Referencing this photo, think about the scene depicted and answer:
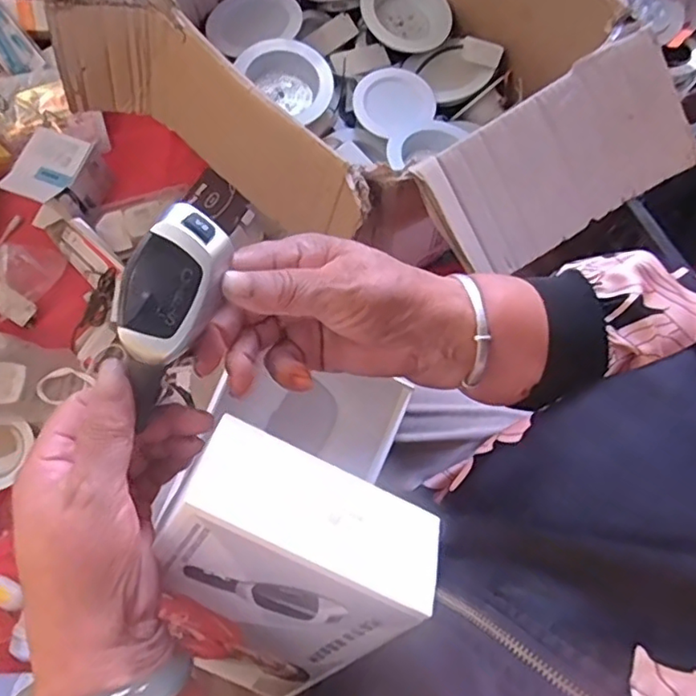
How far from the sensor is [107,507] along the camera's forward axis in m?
0.244

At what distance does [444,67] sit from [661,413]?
0.734 metres

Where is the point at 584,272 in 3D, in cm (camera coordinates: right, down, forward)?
(13.4, -4.3, 34.6)

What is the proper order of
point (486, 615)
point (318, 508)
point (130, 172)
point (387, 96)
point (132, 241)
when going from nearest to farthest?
point (486, 615)
point (318, 508)
point (387, 96)
point (132, 241)
point (130, 172)

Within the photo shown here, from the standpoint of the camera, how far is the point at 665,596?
19.9cm

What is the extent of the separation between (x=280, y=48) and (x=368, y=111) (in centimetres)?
14.4

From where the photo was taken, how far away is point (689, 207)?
966 mm

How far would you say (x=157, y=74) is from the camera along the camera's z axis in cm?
70.5

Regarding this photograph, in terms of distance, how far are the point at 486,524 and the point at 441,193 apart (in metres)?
0.389

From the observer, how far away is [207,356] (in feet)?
0.942

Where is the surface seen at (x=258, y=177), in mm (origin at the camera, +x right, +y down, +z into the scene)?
(-104, -197, 677)

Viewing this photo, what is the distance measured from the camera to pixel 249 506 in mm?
256

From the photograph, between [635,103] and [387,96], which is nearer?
[635,103]

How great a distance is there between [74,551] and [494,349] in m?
0.214

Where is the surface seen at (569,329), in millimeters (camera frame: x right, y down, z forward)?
(121, -10, 334)

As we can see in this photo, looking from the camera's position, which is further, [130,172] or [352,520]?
[130,172]

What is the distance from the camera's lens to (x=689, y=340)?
0.326m

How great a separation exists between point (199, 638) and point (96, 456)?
142mm

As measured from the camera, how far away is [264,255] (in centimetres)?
29.7

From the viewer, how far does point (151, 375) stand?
10.78 inches

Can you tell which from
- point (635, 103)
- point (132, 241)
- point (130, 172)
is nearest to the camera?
point (635, 103)

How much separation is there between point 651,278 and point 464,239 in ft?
0.914

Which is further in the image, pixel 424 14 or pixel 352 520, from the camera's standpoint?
pixel 424 14
